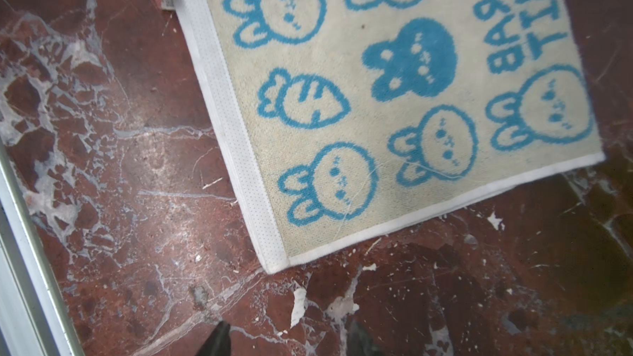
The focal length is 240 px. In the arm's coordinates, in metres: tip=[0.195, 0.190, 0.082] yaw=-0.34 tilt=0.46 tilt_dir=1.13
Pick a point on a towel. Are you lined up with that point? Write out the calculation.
Towel: pixel (394, 99)
Going straight down, the gripper lands at: (279, 275)
Offset right in the picture ≈ 0.082 m
Offset up in the picture ≈ 0.113 m
Picture right, in the arm's axes = (cos(yaw), sin(yaw)) = (cos(-0.34), sin(-0.34)) = (0.943, -0.333)
Picture up, in the arm's axes = (-sin(yaw), cos(yaw)) = (0.333, 0.943)
Move = offset right * picture right + offset up * picture up = 0.082 * (0.943, -0.333) + 0.113 * (0.333, 0.943) = (0.115, 0.079) m
Goal = tip + move = (0.195, 0.190) + (0.115, 0.079) = (0.310, 0.269) m
Length of the move = sqrt(0.115^2 + 0.079^2) = 0.140 m
Lined up (within 0.02 m)? 0.140 >= 0.02, so no
